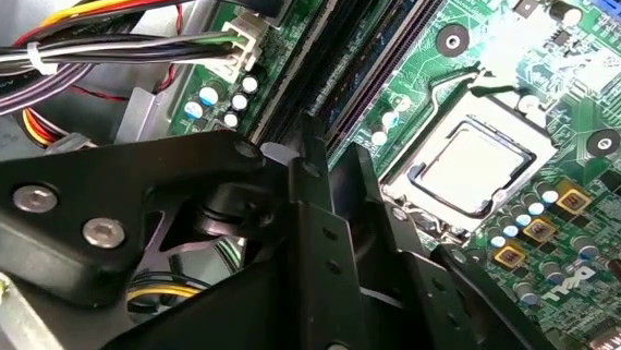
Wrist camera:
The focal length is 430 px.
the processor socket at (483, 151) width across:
5.4 cm
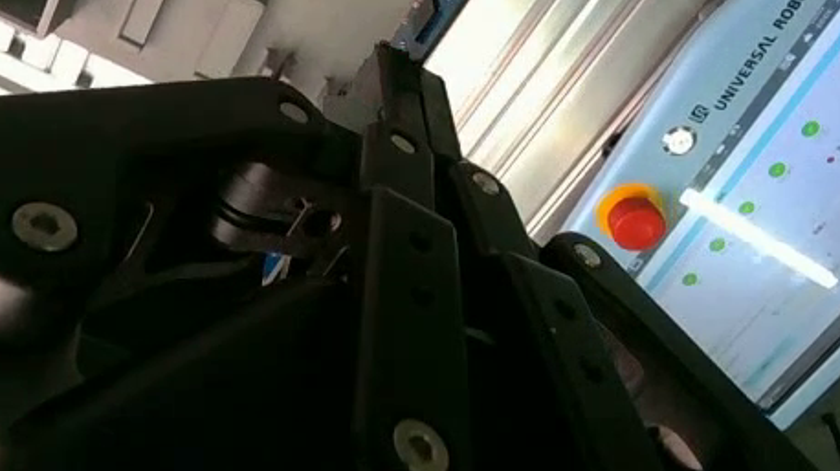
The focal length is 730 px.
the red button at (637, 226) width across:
2.9 cm
